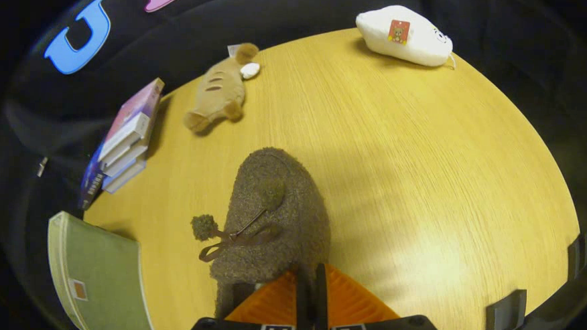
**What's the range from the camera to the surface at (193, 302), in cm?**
23.6 cm

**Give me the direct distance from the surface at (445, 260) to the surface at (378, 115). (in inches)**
9.4 in

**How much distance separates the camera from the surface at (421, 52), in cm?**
28.8 cm

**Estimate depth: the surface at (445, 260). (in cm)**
16.7 cm

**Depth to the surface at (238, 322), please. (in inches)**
2.5 in

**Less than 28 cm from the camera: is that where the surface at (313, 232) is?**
yes

